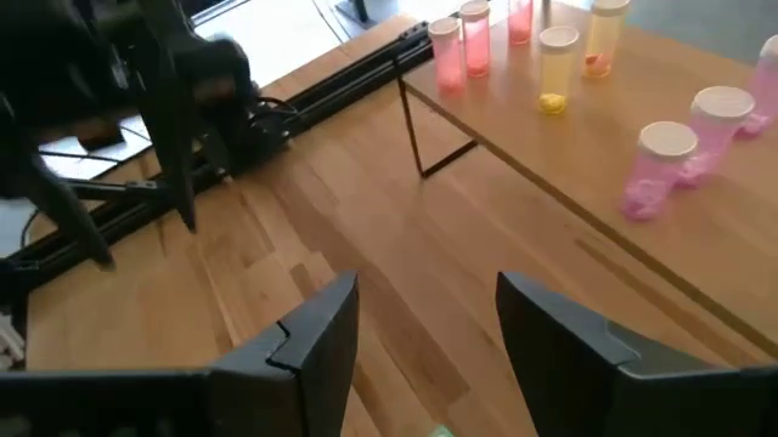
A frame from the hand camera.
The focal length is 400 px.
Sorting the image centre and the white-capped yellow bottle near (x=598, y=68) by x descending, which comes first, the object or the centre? the object
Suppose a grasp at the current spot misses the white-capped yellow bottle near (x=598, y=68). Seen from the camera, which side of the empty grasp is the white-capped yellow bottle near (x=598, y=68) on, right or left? right
